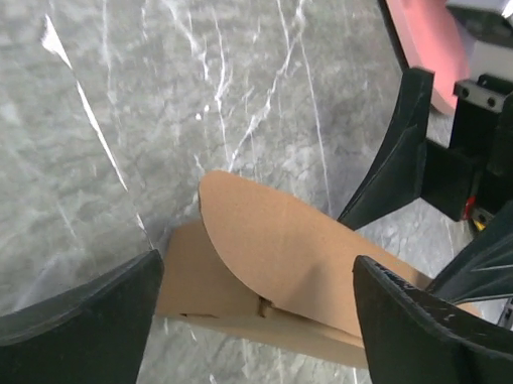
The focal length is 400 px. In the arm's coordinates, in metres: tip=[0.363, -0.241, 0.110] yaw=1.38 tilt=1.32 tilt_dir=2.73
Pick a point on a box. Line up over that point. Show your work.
Box: pixel (259, 271)
Going straight down, the gripper lands at: (253, 263)
Gap right in the image ≈ 0.003 m
Gap up in the image ≈ -0.003 m
Image right, in the arm's axes = (cos(yaw), sin(yaw)) = (cos(1.38), sin(1.38)) = (0.190, 0.982)
Image up, in the arm's axes = (-sin(yaw), cos(yaw)) = (-0.982, 0.190)
Move = gap right × image right + gap up × image up = 0.003 × (0.190, 0.982) + (-0.003) × (-0.982, 0.190) = (0.004, 0.002) m
Goal = tip + move = (0.363, -0.241) + (0.004, 0.002) = (0.367, -0.239) m
Length of the move = √(0.004² + 0.002²) = 0.004 m
Lined up before the move (within 0.02 m)? 0.004 < 0.02, so yes
